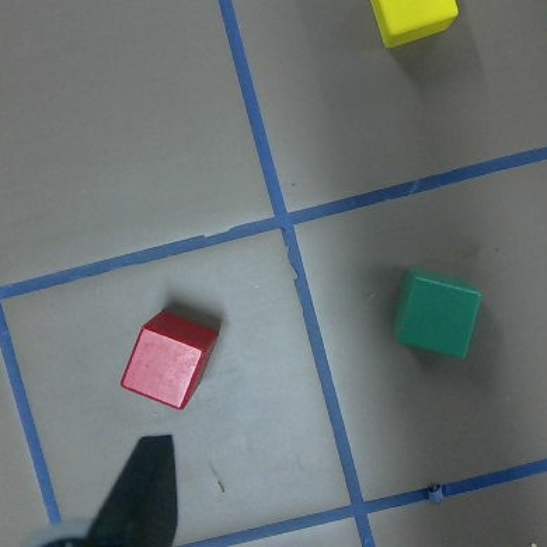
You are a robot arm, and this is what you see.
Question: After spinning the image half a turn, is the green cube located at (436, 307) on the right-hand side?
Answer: no

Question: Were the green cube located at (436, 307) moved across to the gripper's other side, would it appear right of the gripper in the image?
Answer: no

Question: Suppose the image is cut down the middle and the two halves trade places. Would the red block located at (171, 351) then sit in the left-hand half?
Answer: no

